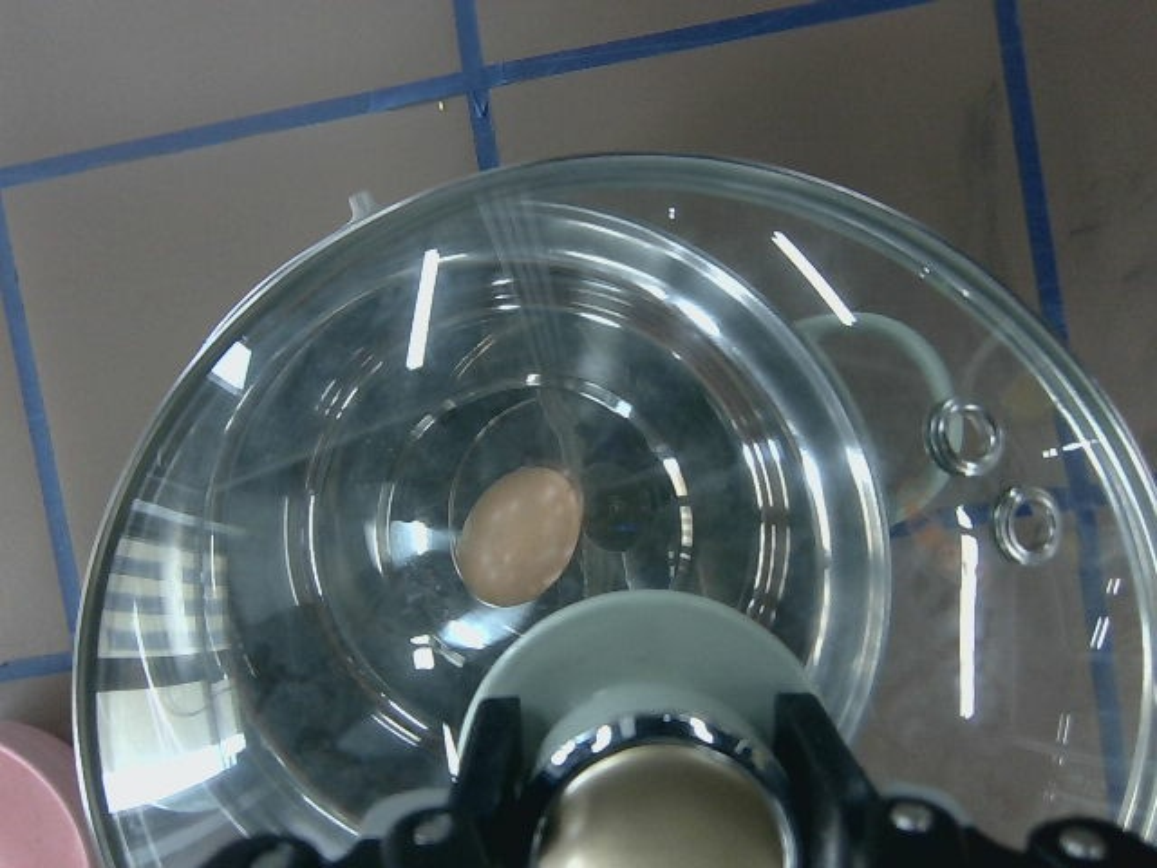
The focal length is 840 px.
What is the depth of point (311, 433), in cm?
26.0
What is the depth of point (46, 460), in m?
0.408
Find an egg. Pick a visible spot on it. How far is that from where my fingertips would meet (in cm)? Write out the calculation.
Where the fingertips would meet: at (646, 742), depth: about 16.0 cm
Egg: at (517, 536), depth: about 31.4 cm
Ahead = object depth - fingertip depth = 31.4 - 16.0 = 15.4 cm
Right of the fingertips: about -3.8 cm
Down from the fingertips: about -2.0 cm
Total distance = sqrt(ahead^2 + right^2 + down^2) = sqrt(15.4^2 + (-3.8)^2 + (-2.0)^2) = 16.0 cm
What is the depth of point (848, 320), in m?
0.226
